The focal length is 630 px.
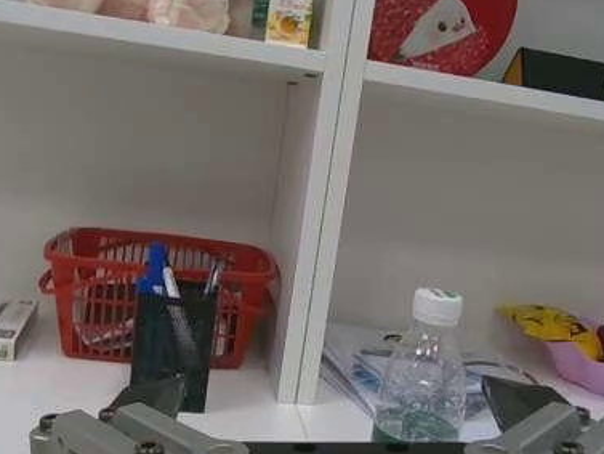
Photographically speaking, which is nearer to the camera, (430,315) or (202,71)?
(430,315)

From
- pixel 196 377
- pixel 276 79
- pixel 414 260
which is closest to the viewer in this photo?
pixel 196 377

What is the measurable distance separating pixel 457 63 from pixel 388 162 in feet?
0.52

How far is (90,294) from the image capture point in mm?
644

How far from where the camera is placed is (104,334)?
2.171 feet

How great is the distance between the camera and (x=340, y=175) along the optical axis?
1.966 feet

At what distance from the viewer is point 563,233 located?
91.1cm

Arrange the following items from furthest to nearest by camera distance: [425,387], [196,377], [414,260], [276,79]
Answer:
1. [414,260]
2. [276,79]
3. [196,377]
4. [425,387]

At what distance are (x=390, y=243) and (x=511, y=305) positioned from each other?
214 millimetres

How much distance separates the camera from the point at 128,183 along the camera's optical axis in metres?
0.80

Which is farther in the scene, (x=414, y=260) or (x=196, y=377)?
(x=414, y=260)

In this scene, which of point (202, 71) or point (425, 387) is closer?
point (425, 387)

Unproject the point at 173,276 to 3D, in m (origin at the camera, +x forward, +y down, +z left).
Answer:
(0.630, 0.050, 0.129)

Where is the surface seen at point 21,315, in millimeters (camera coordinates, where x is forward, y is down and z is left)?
(715, 101, 322)

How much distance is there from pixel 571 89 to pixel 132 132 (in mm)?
547

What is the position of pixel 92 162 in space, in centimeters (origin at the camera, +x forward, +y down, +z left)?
(78.9, -8.0, 26.3)

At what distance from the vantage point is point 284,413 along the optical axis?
608mm

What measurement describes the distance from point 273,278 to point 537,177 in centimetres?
43.8

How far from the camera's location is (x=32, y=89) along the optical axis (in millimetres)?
763

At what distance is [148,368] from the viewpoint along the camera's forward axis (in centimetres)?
56.8

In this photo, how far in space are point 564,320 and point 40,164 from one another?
0.71 meters

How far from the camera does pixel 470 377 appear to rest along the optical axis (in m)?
0.69

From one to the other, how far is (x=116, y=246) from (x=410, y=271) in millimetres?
403
